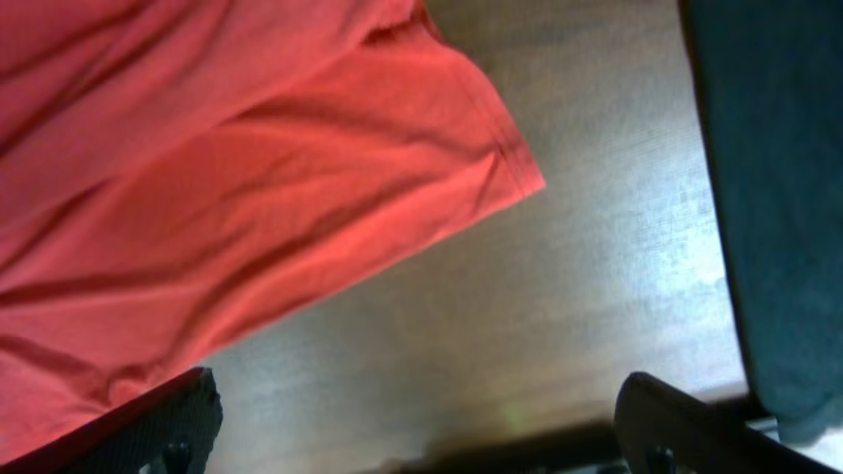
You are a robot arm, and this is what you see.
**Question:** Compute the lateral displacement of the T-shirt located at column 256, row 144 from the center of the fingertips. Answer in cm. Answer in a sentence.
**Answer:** Taken left-right from the claw, the T-shirt located at column 256, row 144 is located 10.6 cm to the left.

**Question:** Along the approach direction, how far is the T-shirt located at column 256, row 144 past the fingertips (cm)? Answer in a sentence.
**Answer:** The forward distance from the fingertips along the tool axis to the T-shirt located at column 256, row 144 is 20.2 cm.

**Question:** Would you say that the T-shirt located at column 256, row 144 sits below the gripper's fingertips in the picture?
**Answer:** No.

